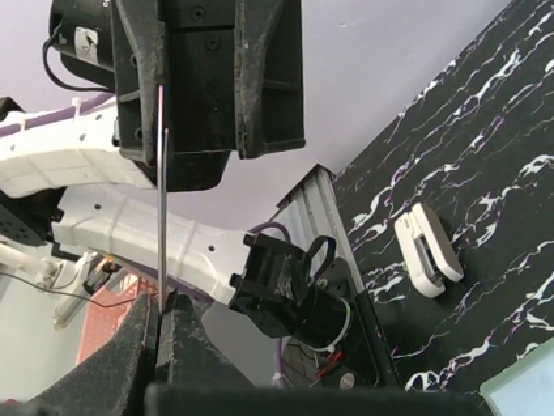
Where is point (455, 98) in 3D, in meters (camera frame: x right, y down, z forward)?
(0.205, -0.127, 0.709)

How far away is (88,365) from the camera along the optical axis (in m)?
0.09

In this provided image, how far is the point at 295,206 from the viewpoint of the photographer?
0.88 meters

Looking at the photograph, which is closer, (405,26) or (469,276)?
(469,276)

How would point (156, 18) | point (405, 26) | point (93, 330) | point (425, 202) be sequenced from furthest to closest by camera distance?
point (93, 330), point (405, 26), point (425, 202), point (156, 18)

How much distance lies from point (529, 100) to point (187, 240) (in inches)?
14.49

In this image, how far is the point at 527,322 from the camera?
47.1cm

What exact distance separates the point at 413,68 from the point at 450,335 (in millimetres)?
415

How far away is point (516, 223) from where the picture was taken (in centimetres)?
53.5

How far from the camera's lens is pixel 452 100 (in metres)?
0.71

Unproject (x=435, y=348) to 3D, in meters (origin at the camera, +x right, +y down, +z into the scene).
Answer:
(0.139, 0.126, 0.525)

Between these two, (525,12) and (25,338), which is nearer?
(525,12)

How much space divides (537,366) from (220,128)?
1.028 feet

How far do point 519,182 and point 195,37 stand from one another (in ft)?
1.39

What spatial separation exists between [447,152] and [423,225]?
0.12 m

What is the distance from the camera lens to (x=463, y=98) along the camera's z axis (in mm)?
697

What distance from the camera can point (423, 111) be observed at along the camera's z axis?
2.445 ft

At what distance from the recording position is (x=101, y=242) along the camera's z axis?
0.54 m

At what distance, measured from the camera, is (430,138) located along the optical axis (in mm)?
702

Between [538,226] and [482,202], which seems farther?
[482,202]

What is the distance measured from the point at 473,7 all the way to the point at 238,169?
1.236 ft

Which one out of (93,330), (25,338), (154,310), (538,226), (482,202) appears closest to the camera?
(154,310)

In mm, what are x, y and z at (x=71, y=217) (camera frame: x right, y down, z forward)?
(-201, 9, 531)
